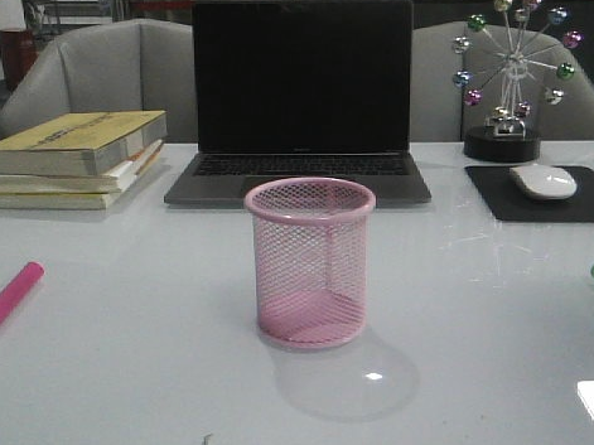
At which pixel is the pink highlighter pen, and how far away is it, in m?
(28, 276), 0.512 m
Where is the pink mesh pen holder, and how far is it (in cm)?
(312, 232), 39.3 cm
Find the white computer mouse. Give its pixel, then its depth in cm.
(540, 180), 70.2 cm
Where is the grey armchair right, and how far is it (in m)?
(464, 76), 1.144 m
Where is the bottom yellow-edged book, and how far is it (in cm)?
(8, 199), 69.6 cm
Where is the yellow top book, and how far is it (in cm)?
(73, 148), 69.4 cm
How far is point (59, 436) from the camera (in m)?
0.354
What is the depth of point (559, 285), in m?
0.526
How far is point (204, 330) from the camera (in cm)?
46.1
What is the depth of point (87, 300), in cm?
50.7
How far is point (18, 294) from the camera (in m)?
0.485
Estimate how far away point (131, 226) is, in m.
0.657
